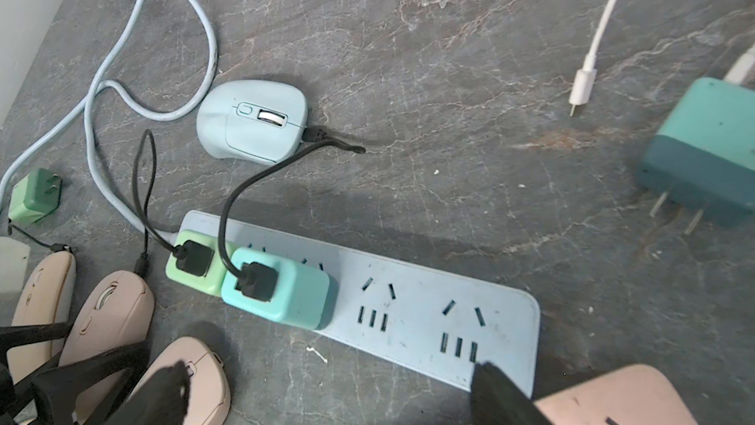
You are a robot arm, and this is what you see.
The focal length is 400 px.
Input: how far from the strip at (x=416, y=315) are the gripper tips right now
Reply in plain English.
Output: The distance separating the strip at (x=416, y=315) from the fingertips is 10.7 cm.
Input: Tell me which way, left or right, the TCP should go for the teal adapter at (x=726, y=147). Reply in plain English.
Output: The side of the gripper that the teal adapter at (x=726, y=147) is on is the right.
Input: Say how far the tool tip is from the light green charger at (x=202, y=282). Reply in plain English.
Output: Distance from the claw tips to the light green charger at (x=202, y=282) is estimated at 12.2 cm.
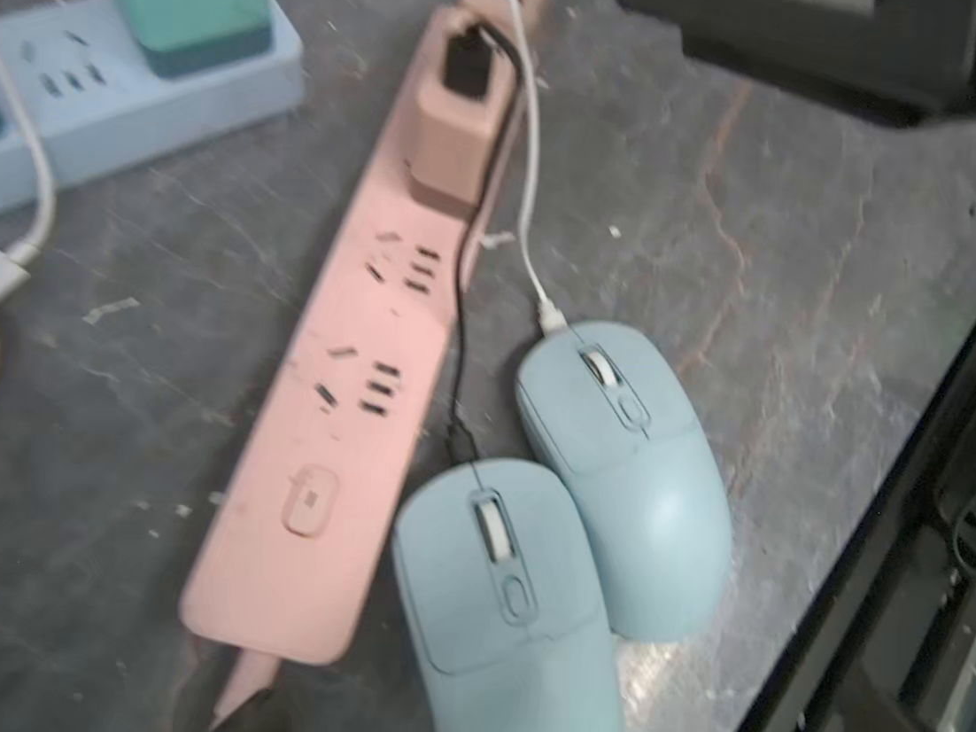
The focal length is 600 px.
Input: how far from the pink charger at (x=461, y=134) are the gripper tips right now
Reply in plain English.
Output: The distance separating the pink charger at (x=461, y=134) from the fingertips is 14.6 cm.
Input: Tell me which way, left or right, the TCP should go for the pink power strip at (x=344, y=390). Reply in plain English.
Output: The side of the gripper that the pink power strip at (x=344, y=390) is on is the left.
